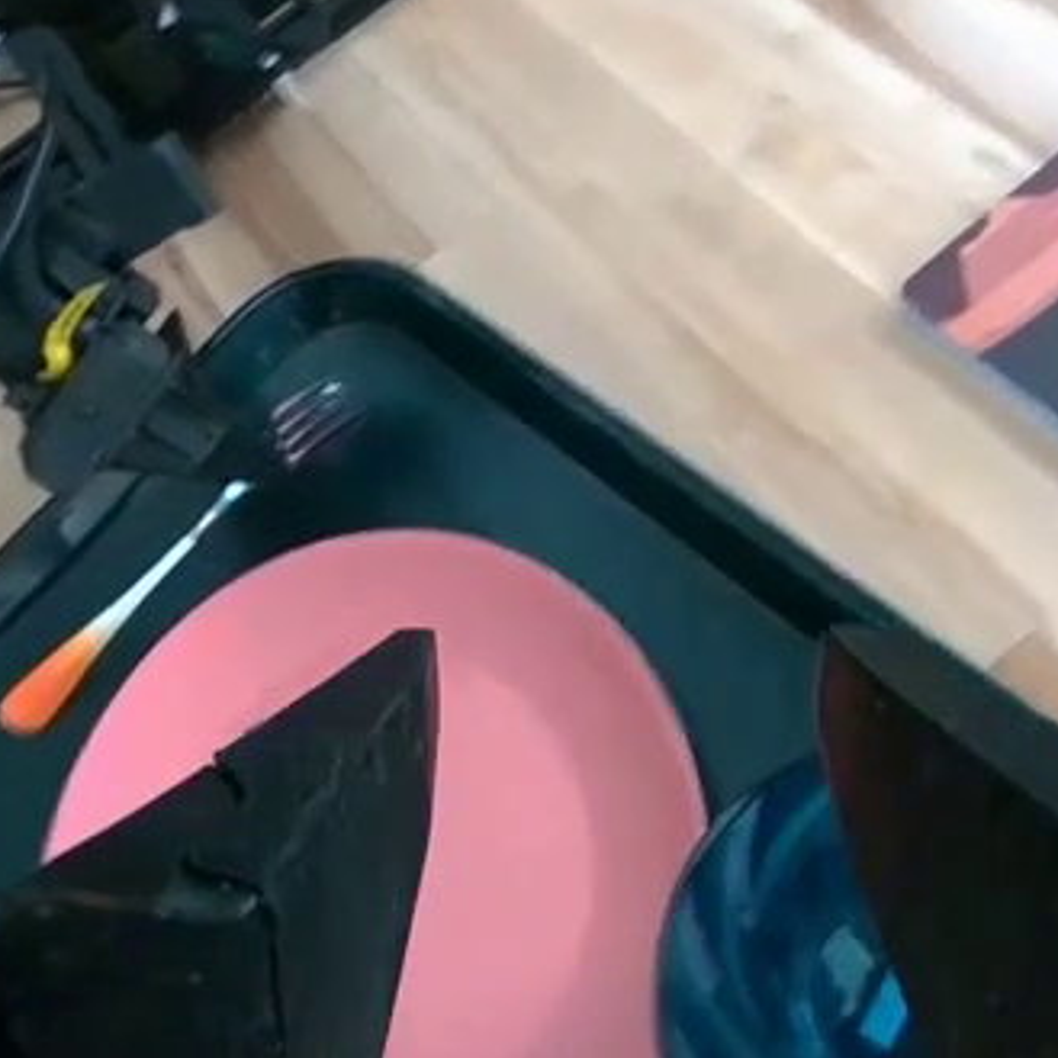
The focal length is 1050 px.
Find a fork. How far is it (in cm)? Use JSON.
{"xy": [316, 413], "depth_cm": 46.9}
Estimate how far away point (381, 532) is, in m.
0.433
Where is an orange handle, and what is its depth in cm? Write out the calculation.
Location: (40, 696)
Endpoints: (7, 730), (100, 637)
Apparent span = sqrt((100 - 7)^2 + (730 - 637)^2) = 132 px
True span ≈ 5.5 cm
Distance = focal length * true span / apparent span = 1050 * 5.5 / 132 = 43.8 cm
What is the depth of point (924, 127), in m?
0.446
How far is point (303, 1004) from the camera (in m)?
0.063
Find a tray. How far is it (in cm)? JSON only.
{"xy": [490, 455], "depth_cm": 43.4}
